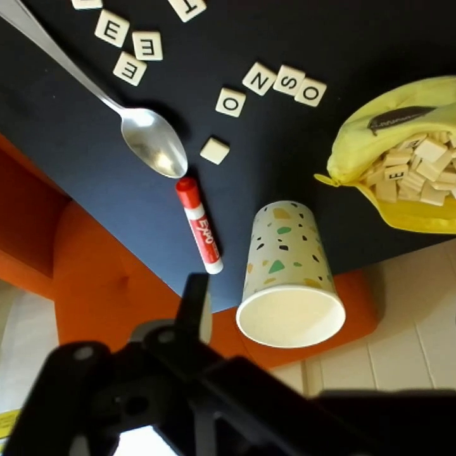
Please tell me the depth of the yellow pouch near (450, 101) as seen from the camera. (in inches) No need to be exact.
13 in.
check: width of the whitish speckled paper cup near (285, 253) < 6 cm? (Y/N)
N.
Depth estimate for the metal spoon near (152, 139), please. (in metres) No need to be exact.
0.37 m.
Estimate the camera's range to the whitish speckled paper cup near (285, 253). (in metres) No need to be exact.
0.37 m.
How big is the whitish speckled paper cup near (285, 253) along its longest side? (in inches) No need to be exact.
5 in.
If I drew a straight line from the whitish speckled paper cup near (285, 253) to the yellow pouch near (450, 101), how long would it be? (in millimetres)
162 mm.
